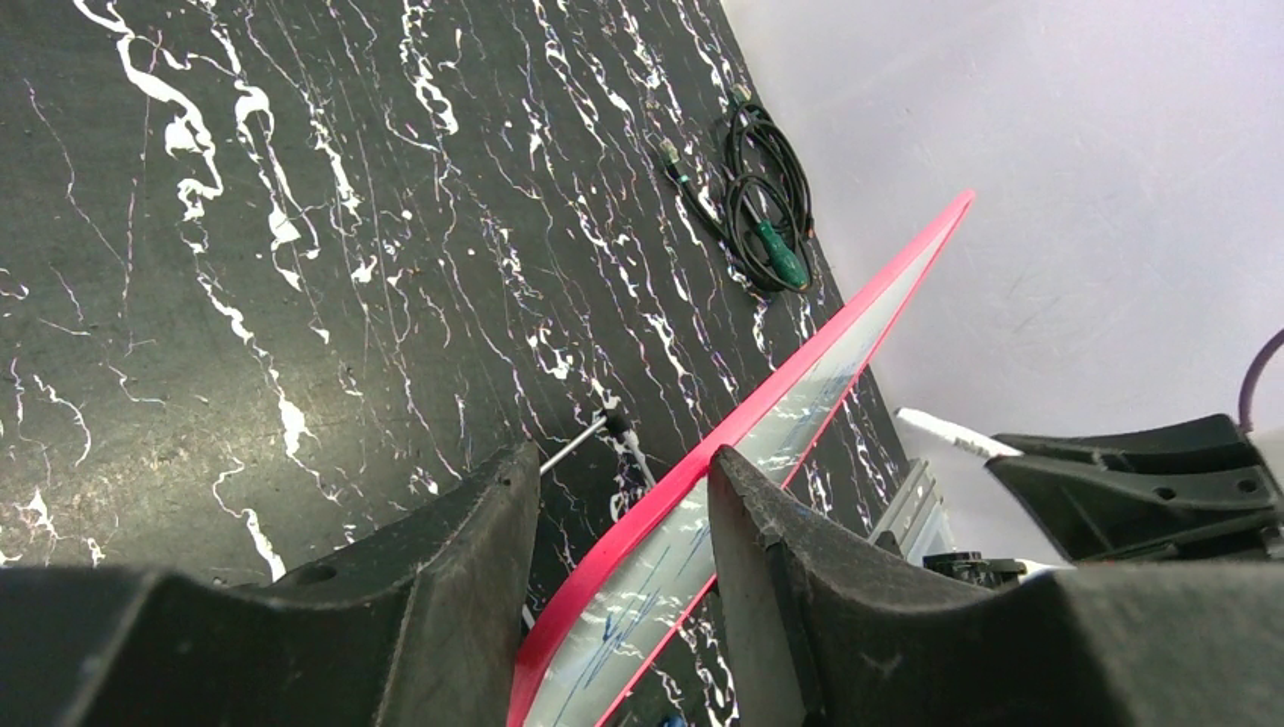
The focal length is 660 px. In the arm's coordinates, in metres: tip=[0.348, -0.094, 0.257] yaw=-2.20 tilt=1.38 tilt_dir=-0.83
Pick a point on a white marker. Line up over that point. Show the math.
White marker: at (969, 439)
Going straight down, the gripper lands at: (252, 553)
Error right in the picture: about 0.279 m
Error up in the picture: about 0.068 m
Picture right, in the arm's axes = (cos(yaw), sin(yaw)) = (cos(-2.20), sin(-2.20)) = (-0.589, -0.808)
Picture up, in the arm's axes = (-sin(yaw), cos(yaw)) = (0.808, -0.589)
Move = error right * picture right + error up * picture up = 0.279 * (-0.589, -0.808) + 0.068 * (0.808, -0.589) = (-0.109, -0.265) m
New position = tip + move = (0.348, -0.094) + (-0.109, -0.265) = (0.239, -0.359) m
Distance to move = sqrt((-0.109)^2 + (-0.265)^2) = 0.287 m
Lined up before moving (within 0.02 m)? 0.287 >= 0.02, so no
